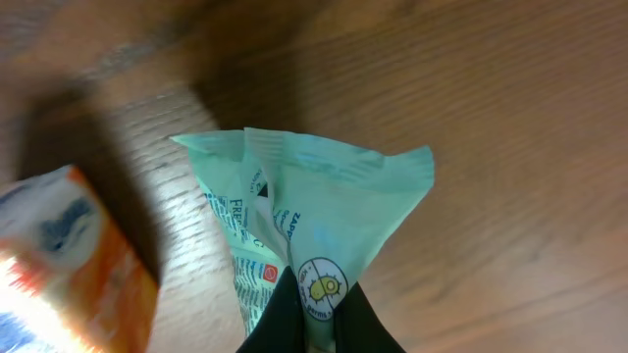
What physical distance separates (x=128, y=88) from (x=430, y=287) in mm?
199

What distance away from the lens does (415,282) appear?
0.656ft

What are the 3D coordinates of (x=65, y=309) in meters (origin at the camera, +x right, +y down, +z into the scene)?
(-0.071, 0.039, 0.091)

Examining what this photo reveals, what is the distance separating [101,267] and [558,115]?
227mm

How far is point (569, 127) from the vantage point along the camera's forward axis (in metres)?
0.178

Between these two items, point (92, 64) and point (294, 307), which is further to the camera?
point (92, 64)

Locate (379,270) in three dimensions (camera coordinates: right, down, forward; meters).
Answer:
(0.040, 0.056, 0.187)

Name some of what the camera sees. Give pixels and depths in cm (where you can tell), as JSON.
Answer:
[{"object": "wooden table", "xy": [510, 117], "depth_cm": 16.4}, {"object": "pale green packet", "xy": [305, 212]}]

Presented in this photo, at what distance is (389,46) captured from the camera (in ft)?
0.437

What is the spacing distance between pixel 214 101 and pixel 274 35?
3.4cm

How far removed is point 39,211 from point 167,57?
64mm

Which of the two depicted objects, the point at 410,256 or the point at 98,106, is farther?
the point at 410,256

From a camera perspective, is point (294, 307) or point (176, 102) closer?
point (294, 307)

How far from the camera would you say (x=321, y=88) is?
13.4cm

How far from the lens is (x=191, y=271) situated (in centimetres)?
15.6

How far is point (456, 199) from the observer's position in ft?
0.587

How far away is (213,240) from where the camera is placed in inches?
5.96

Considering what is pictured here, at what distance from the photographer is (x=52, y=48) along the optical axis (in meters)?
0.106
